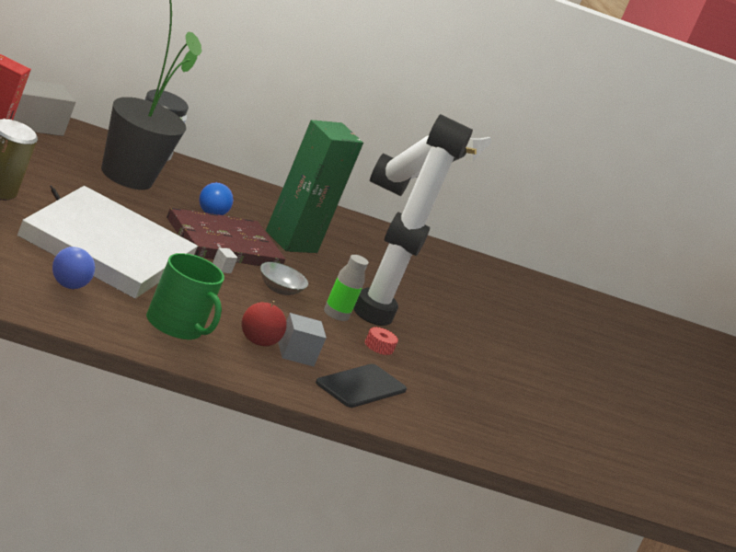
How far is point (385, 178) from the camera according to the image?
440.9 centimetres

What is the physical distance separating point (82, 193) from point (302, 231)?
0.393 meters

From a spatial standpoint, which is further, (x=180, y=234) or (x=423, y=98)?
(x=423, y=98)

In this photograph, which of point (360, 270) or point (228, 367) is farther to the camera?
point (360, 270)

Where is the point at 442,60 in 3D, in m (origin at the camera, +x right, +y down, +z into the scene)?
(0.131, -0.377, 4.660)

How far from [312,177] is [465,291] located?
373mm

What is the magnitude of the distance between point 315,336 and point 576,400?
522 millimetres

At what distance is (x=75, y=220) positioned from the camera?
419.0 cm

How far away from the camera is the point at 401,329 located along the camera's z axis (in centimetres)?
436.5

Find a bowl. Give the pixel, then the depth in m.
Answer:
[282, 279], 4.345 m

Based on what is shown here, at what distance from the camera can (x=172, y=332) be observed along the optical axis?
402.3 cm

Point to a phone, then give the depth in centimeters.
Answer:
(361, 385), 410.3 centimeters

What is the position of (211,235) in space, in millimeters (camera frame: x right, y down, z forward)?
(-256, -67, 4359)

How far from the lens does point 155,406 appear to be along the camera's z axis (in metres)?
4.921

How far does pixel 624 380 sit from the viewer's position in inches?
178.24

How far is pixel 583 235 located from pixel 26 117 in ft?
3.418

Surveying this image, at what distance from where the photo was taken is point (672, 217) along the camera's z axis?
189.86 inches

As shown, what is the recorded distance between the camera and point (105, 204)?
14.058 feet

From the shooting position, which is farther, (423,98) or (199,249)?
(423,98)
